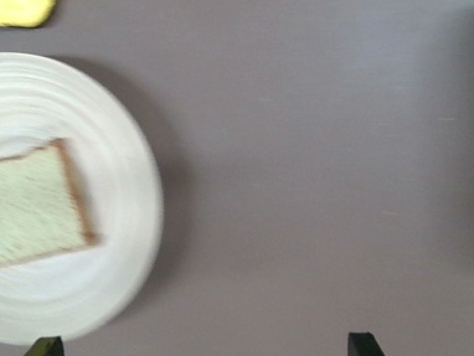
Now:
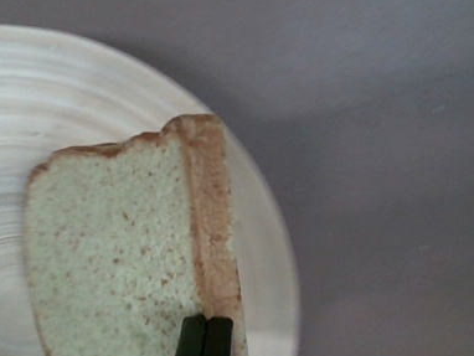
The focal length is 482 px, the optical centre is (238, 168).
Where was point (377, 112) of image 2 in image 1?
[228, 100]
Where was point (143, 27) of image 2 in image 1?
[95, 50]
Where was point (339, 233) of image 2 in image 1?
[205, 172]
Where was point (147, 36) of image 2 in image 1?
[97, 55]
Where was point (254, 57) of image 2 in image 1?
[155, 67]
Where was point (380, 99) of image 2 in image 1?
[229, 93]
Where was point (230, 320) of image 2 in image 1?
on the gripper
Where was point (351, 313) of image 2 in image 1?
[213, 221]
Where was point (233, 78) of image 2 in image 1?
[143, 79]
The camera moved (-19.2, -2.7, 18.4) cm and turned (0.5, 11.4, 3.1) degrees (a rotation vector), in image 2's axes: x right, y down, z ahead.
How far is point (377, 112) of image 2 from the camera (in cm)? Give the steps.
Match in image 1: (228, 100)
Lens distortion: small
Corrected for the turn = (228, 100) rotated by (-0.5, -11.4, -3.1) degrees = (127, 106)
Parallax in x = 127 - 377 = -250 px
Pixels from centre = 127 - 238 = -111 px
Depth = (focal length * move right - pixels from centre * move ahead) / parallax = (482 * (-19.2) - (-111) * 18.4) / (-250) = (-9254.4 - (-2042.4)) / (-250) = -7212 / (-250) = 28.8 cm
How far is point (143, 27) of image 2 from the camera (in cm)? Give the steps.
Match in image 1: (95, 50)
Lens distortion: small
Corrected for the turn = (95, 50) rotated by (-0.5, -11.4, -3.1) degrees = (-24, 56)
Parallax in x = -24 - 143 = -167 px
Pixels from centre = -24 - 238 = -262 px
Depth = (focal length * move right - pixels from centre * move ahead) / parallax = (482 * (-19.2) - (-262) * 18.4) / (-167) = (-9254.4 - (-4820.8)) / (-167) = -4433.6 / (-167) = 26.5 cm
